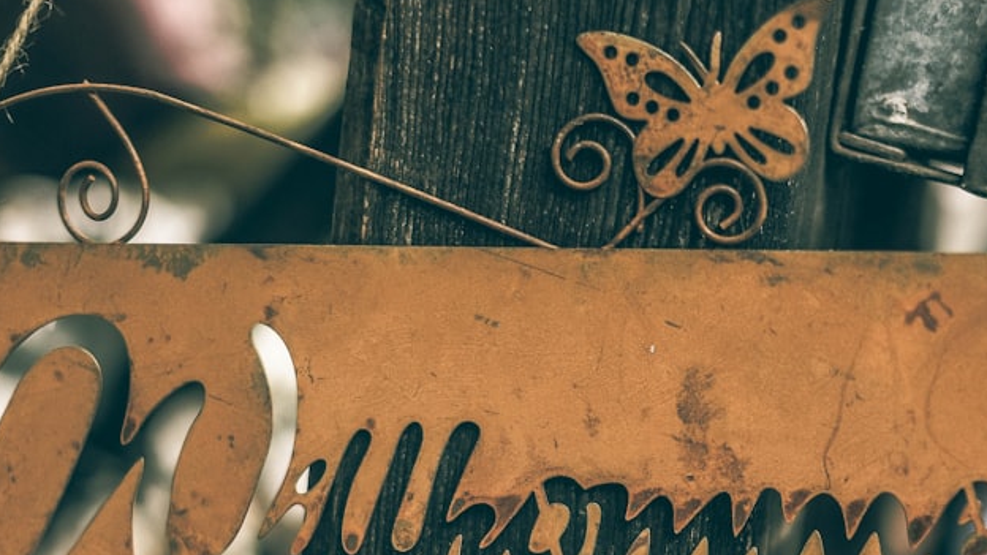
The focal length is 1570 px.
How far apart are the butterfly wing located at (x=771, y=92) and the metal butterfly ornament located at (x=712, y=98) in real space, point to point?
About 1.3 centimeters.
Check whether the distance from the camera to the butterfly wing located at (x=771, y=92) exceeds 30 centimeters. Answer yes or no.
Yes.
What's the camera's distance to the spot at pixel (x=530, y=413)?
About 35.8 centimeters.
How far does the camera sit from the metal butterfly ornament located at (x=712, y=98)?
About 35.5 centimeters.
